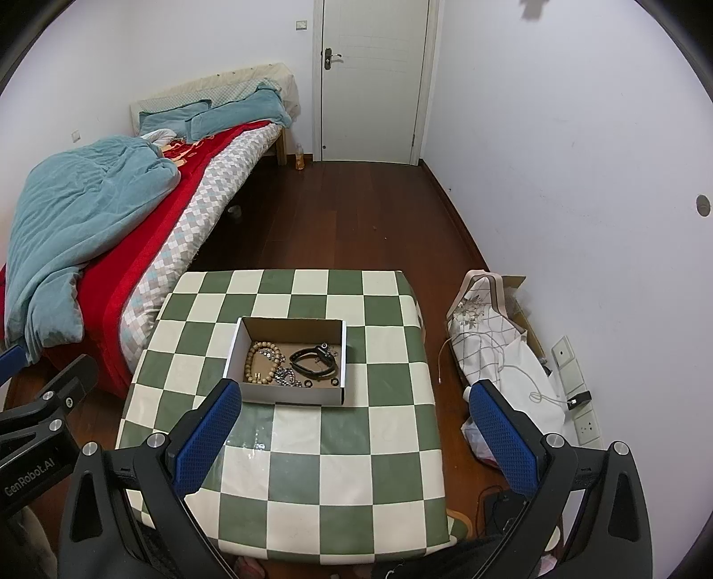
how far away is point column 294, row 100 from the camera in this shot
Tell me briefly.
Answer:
It's 1725 millimetres away.
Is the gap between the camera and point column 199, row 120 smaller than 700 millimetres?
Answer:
no
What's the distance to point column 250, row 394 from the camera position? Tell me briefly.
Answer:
It's roughly 399 millimetres from the lens.
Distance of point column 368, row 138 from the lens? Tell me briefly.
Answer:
Around 2080 millimetres.
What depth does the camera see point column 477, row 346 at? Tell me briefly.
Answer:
I'd estimate 795 millimetres.
